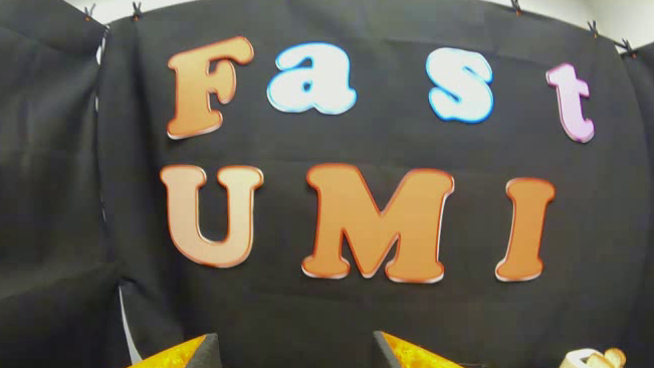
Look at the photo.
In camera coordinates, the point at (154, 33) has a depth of 872 mm.
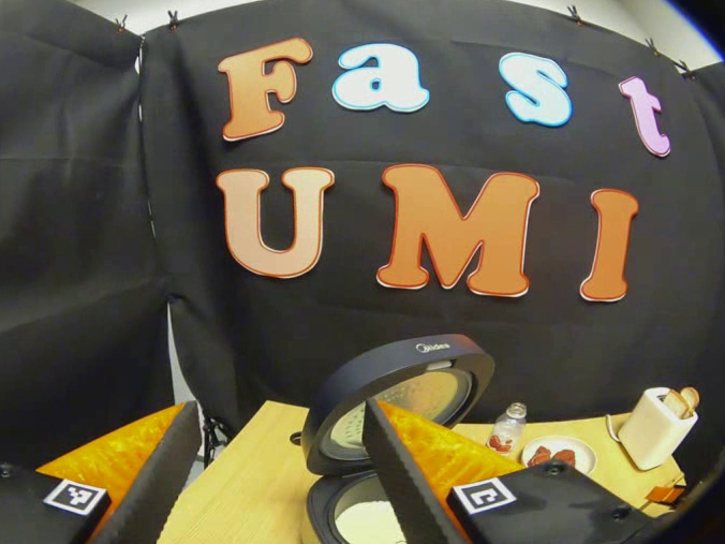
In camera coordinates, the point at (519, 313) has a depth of 762 mm.
